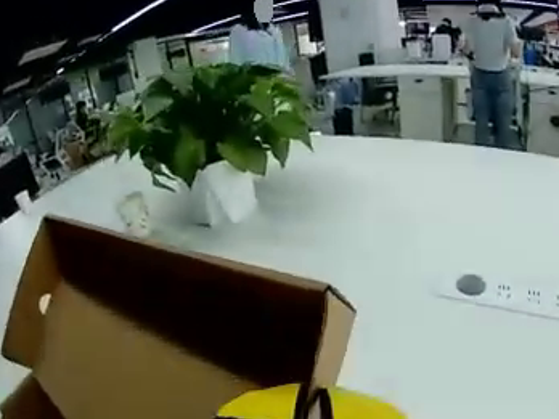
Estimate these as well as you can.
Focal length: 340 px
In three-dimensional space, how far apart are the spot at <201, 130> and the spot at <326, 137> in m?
Around 0.62 m, point to point.

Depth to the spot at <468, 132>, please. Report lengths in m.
The camera is 2.86 m from the spot at <468, 132>.

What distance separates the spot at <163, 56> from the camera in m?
Its depth is about 5.83 m.

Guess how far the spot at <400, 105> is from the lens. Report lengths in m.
I'd say 2.92 m.

